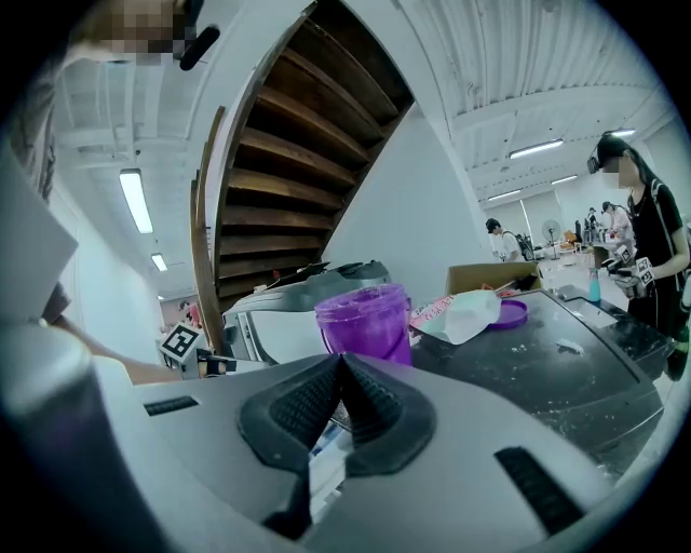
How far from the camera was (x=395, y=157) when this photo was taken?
1.342 meters

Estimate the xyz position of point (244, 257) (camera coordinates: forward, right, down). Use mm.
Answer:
(1457, -1022, -163)

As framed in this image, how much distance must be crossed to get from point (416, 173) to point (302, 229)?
124.3cm

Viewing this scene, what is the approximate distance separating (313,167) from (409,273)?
4.125 feet

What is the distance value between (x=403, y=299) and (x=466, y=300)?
0.706ft

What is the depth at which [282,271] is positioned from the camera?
5.814 ft

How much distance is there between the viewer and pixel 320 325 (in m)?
0.259

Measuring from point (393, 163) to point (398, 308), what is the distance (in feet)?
5.342

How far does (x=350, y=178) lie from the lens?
1.513 m

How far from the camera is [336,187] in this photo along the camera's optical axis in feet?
5.055

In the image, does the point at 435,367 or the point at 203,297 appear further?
the point at 203,297

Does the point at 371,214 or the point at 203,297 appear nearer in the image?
the point at 203,297

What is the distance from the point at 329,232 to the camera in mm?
1924

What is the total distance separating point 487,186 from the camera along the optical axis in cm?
324.5

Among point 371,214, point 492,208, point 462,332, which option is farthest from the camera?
point 492,208

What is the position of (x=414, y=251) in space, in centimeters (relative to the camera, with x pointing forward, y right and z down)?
(144.0, 61.8, -21.2)

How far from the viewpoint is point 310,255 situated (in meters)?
2.096

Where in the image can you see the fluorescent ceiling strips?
(136, 200)
